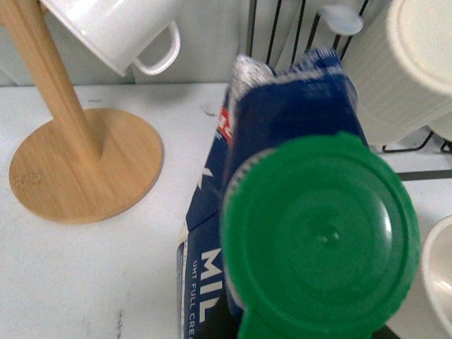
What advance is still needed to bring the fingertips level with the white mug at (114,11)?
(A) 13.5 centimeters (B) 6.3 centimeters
A
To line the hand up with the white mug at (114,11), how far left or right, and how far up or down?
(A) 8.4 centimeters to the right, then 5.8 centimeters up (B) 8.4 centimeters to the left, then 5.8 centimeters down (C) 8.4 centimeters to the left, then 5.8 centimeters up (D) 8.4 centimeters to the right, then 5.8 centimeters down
C
